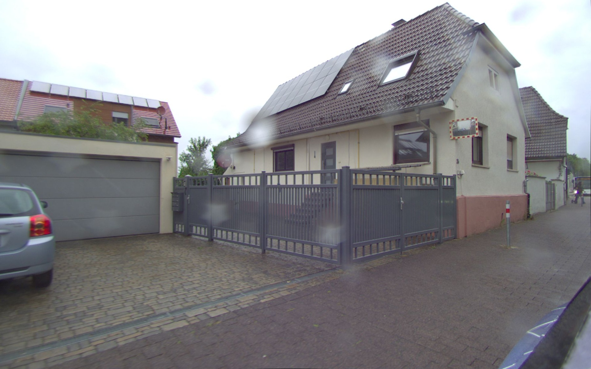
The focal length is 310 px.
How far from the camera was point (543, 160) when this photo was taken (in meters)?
22.2

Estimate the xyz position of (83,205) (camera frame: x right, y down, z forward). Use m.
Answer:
(-5.51, 0.62, 8.10)

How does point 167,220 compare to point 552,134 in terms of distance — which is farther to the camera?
point 552,134

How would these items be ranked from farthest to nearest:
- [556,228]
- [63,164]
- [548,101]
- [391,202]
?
[548,101]
[556,228]
[63,164]
[391,202]

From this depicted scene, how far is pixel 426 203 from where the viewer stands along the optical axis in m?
7.08

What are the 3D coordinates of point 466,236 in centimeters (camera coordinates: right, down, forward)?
(476, 145, 833)

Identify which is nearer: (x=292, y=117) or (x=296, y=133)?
(x=296, y=133)

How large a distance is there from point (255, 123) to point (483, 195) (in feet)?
46.2

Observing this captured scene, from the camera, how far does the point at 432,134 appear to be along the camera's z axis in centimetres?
890

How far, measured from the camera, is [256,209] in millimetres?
6791

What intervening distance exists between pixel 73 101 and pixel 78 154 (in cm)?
2061

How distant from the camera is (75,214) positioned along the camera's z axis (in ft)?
26.2

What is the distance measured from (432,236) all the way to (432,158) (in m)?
2.19

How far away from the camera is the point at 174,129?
28613 mm

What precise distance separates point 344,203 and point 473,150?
265 inches

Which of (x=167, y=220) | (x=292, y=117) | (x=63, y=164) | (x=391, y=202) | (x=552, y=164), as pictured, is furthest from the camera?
(x=552, y=164)

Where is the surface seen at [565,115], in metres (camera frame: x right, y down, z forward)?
(20.59, -4.76, 22.94)

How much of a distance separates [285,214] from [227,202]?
6.73 ft

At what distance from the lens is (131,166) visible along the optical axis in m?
8.85

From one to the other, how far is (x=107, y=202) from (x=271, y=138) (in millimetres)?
7577

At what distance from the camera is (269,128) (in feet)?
53.8

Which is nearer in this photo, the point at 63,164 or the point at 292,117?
the point at 63,164

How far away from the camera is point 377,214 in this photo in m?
5.81
